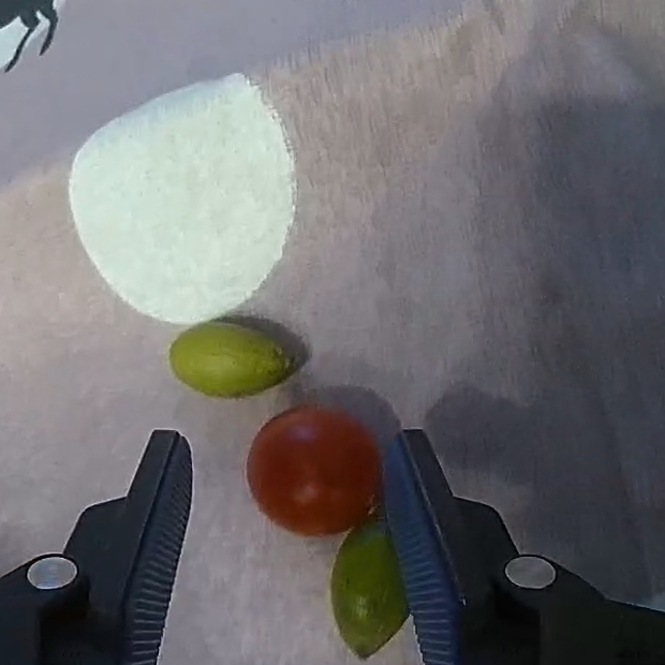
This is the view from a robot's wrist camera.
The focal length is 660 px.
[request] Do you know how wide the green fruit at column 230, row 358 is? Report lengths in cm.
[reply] 1.8 centimetres
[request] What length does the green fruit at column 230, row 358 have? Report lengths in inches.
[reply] 1.2 inches
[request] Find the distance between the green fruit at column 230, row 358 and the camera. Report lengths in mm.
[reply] 151 millimetres
